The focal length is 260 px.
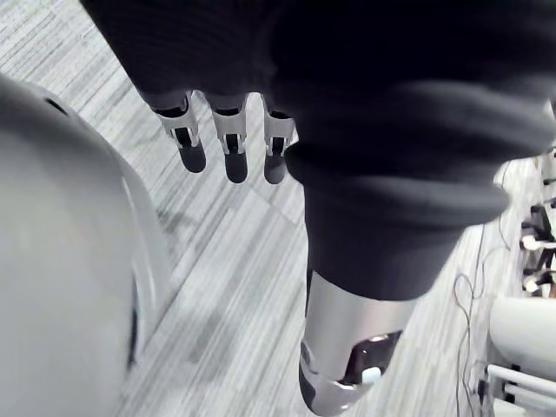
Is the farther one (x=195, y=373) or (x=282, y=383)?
(x=282, y=383)

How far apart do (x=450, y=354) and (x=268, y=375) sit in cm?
111.7

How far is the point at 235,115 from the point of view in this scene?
0.12 m

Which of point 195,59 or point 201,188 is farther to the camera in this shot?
point 201,188

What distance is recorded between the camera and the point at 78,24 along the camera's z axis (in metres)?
0.52

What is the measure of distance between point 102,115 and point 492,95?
66.4 cm

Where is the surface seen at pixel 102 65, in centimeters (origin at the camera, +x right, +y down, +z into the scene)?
(-37.0, -30.9, 53.4)

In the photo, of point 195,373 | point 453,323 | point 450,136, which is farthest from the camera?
point 453,323

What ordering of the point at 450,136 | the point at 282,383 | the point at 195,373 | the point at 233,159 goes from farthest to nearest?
the point at 282,383 > the point at 195,373 > the point at 233,159 > the point at 450,136

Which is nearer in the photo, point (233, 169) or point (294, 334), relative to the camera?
point (233, 169)

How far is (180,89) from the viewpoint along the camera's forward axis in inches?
2.66

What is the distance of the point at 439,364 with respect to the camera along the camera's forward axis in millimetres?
1266

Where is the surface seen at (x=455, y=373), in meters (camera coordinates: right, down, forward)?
(0.887, 0.813, 1.351)

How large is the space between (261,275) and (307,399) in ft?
2.16

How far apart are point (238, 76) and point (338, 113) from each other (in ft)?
0.08

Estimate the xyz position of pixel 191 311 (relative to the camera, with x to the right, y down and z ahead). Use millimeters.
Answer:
(-217, 221, 614)

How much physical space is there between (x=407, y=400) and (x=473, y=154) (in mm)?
1389

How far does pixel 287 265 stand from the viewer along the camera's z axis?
77.5 cm

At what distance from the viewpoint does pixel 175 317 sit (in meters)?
0.59

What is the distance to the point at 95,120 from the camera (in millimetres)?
527

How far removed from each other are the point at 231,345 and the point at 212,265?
0.691 ft

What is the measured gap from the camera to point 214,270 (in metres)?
0.65

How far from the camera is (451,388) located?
131.6 centimetres
